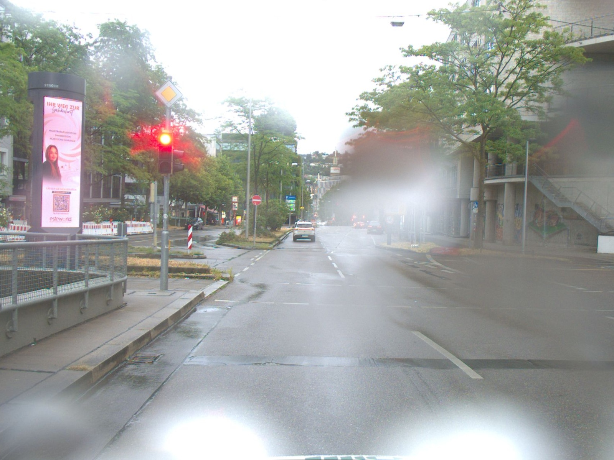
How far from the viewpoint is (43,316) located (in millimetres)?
7207

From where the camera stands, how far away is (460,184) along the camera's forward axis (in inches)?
2594

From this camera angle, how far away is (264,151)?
58421 millimetres

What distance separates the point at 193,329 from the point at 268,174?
4977 cm

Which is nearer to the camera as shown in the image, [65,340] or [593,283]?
[65,340]

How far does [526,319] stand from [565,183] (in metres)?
34.7

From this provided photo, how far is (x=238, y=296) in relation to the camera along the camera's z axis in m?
13.5

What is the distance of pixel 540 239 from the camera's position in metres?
44.3

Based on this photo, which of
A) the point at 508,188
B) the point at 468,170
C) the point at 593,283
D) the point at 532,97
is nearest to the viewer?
the point at 593,283

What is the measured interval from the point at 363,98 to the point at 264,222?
493 inches

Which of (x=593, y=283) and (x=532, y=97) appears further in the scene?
(x=532, y=97)

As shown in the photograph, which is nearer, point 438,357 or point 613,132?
point 438,357

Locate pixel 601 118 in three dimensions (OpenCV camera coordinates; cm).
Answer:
(1998, -719, 4146)

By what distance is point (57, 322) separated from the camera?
7.64m

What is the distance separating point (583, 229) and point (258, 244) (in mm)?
21701

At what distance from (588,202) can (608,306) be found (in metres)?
30.7

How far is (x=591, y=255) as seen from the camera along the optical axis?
3421cm

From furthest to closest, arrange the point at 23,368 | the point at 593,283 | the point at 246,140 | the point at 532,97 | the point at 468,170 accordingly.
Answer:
1. the point at 468,170
2. the point at 246,140
3. the point at 532,97
4. the point at 593,283
5. the point at 23,368

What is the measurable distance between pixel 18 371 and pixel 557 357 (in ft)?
19.8

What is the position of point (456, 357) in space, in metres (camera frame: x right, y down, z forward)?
(1.80, 1.47, 7.45)

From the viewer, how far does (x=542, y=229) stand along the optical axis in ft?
145

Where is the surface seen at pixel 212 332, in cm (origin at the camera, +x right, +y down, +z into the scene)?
(-136, 141, 895)

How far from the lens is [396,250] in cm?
3863
